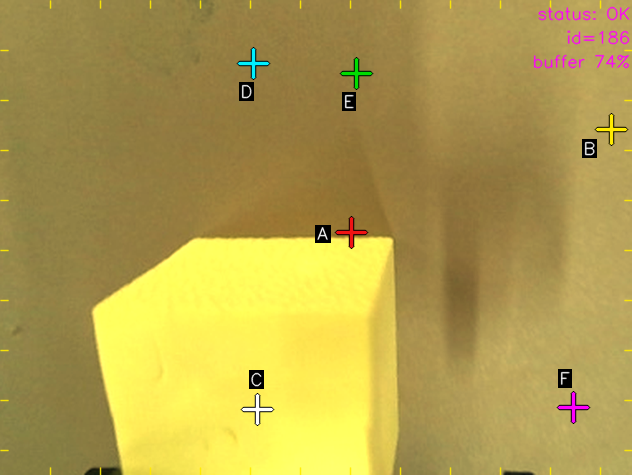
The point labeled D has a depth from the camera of 18 cm.
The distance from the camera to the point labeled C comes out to 14 cm.
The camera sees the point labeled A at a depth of 18 cm.
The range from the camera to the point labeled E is 17 cm.
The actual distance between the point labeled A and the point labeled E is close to 4 cm.
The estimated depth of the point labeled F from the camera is 18 cm.
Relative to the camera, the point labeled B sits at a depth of 16 cm.
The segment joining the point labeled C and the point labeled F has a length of 10 cm.
